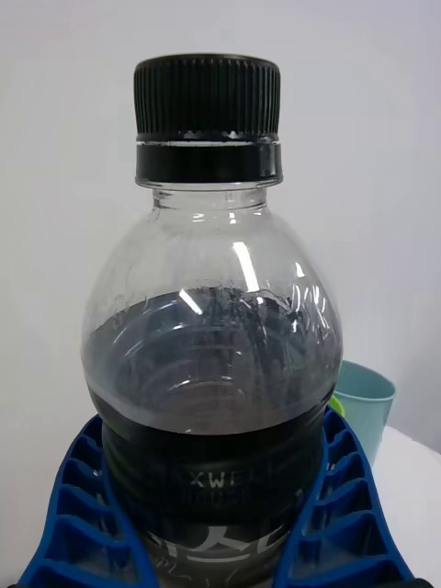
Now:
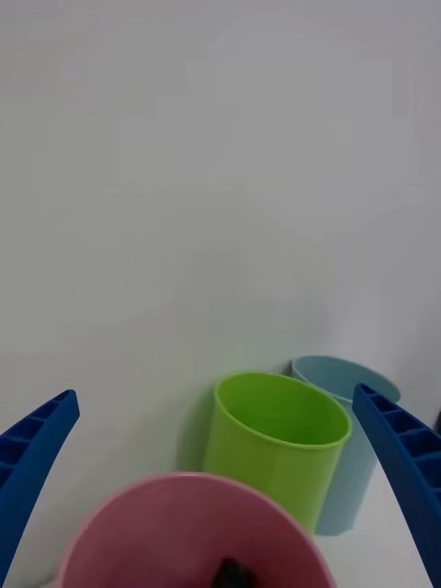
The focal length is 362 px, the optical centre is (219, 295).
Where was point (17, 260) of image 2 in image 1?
[68, 280]
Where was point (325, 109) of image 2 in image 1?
[315, 144]
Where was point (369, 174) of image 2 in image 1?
[361, 195]
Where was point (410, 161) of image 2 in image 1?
[401, 181]
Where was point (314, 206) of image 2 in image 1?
[310, 226]
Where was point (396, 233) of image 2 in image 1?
[392, 246]
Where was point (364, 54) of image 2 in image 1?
[348, 96]
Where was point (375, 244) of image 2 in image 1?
[371, 257]
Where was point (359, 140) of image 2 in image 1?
[349, 167]
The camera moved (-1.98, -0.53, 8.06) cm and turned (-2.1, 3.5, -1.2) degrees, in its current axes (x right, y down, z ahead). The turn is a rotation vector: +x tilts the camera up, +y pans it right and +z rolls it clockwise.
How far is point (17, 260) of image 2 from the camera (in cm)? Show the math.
Same point in image 1: (68, 280)
Lens distortion: small
Without the rotation = (68, 280) rotated by (2.1, -3.5, 1.2) degrees = (41, 263)
Disparity in x = 41 - 17 = 24 px
Pixels from centre = 41 - 219 = -178 px
Depth = (focal length * move right - pixels from centre * move ahead) / disparity = (362 * (-1.98) - (-178) * 8.06) / 24 = (-716.76 - (-1434.68)) / 24 = 717.92 / 24 = 29.9 cm
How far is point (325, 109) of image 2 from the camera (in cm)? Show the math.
Same point in image 1: (315, 144)
Lens distortion: small
Without the rotation = (315, 144) rotated by (2.1, -3.5, 1.2) degrees = (296, 132)
Disparity in x = 296 - 325 = -29 px
Pixels from centre = 296 - 219 = 77 px
Depth = (focal length * move right - pixels from centre * move ahead) / disparity = (362 * (-1.98) - 77 * 8.06) / (-29) = (-716.76 - 620.62) / (-29) = -1337.38 / (-29) = 46.1 cm
